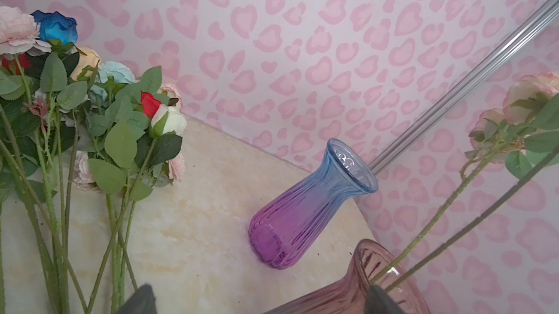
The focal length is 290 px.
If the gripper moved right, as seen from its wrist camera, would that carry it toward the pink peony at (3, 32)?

no

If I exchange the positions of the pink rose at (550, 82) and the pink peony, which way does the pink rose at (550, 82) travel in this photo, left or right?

left

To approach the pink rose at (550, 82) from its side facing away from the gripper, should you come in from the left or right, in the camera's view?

right

